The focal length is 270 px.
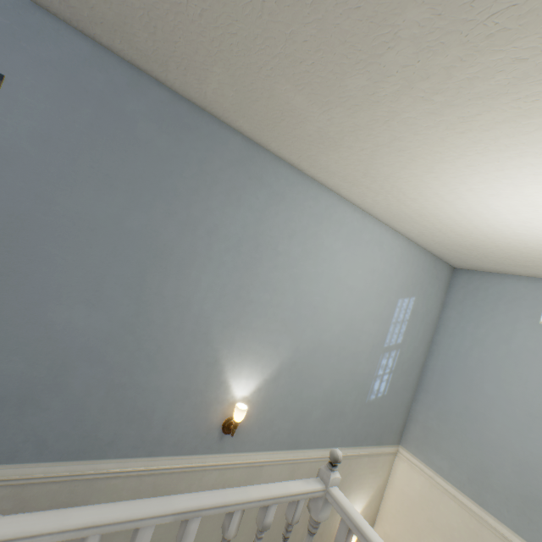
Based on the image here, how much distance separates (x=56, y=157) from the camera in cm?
148

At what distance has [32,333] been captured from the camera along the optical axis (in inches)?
60.4

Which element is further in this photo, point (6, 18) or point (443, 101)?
point (6, 18)

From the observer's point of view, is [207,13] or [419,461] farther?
[419,461]

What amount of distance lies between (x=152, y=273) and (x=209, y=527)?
221cm

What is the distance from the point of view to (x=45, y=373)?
1.59m

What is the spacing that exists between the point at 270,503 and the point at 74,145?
1.98 meters

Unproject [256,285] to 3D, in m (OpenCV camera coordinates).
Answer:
(-0.12, 0.12, 2.19)

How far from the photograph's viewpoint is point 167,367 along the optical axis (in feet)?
6.34

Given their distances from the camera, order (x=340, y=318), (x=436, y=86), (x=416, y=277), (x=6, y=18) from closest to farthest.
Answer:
(x=436, y=86) → (x=6, y=18) → (x=340, y=318) → (x=416, y=277)

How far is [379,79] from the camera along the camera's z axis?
3.72 ft

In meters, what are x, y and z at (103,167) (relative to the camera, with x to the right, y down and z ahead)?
(-0.98, -0.61, 1.59)

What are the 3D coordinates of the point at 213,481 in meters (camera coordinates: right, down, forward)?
(-0.47, 1.74, 2.24)

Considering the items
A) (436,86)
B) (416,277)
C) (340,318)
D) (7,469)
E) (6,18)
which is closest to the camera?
(436,86)

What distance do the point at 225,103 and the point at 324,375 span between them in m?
2.46

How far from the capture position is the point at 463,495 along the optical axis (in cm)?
287

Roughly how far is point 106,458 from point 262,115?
8.04ft

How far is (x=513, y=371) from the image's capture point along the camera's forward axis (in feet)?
9.30

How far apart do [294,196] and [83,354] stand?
186 centimetres

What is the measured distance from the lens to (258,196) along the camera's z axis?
2102 mm

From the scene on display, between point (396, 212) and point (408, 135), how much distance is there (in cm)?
113

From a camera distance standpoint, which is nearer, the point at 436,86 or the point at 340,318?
the point at 436,86

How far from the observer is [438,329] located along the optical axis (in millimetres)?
3555
